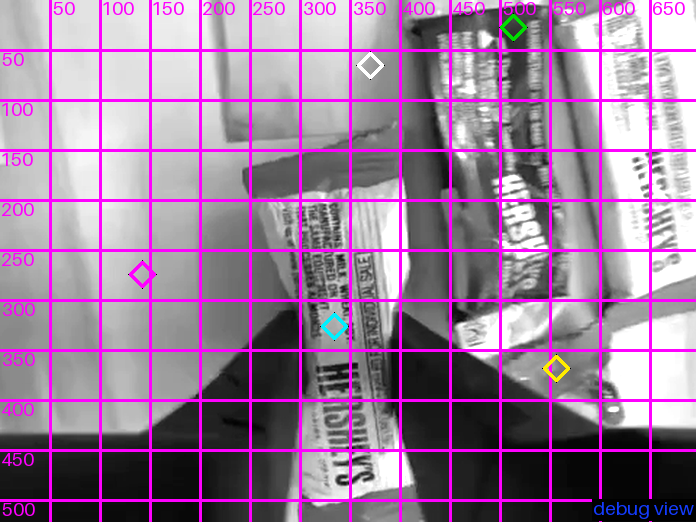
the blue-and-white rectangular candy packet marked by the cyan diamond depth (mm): 92
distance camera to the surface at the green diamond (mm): 105
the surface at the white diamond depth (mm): 105
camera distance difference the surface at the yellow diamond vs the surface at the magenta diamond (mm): 25
